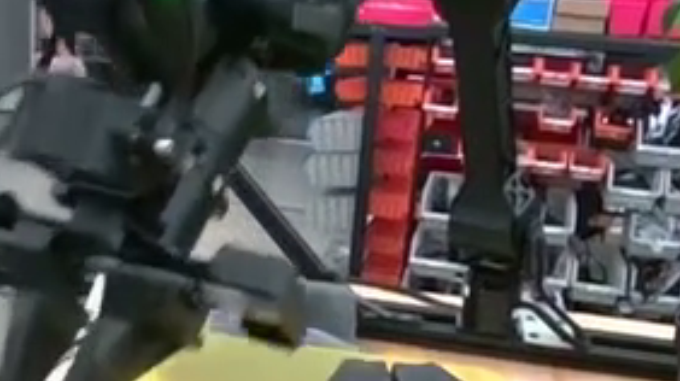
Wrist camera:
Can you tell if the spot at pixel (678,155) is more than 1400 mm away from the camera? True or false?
true
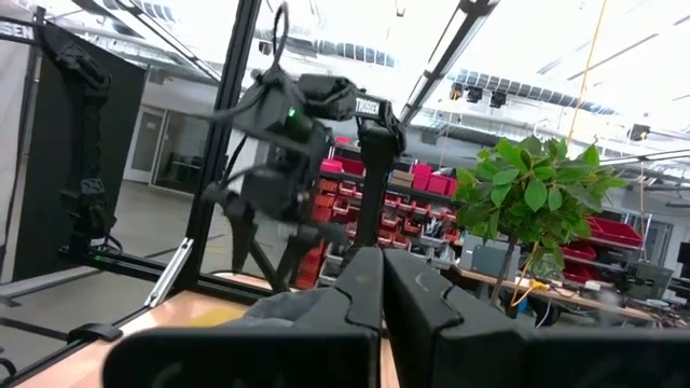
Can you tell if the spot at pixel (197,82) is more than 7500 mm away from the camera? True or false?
false
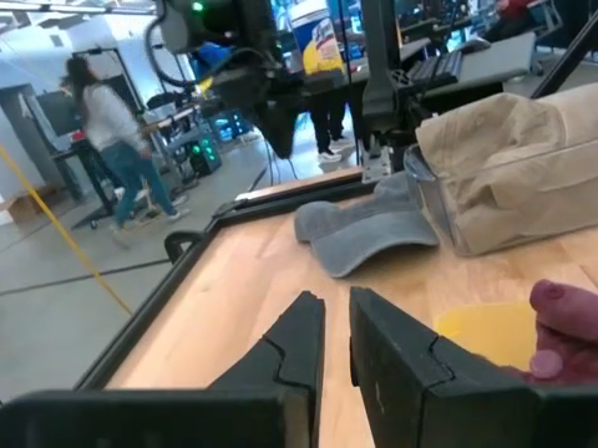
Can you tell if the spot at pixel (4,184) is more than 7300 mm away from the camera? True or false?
false
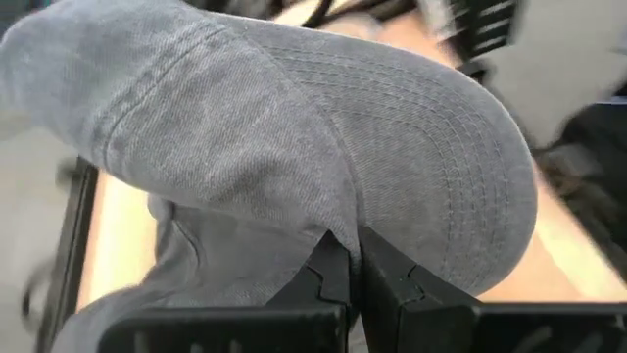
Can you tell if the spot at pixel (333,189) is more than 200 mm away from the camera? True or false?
false
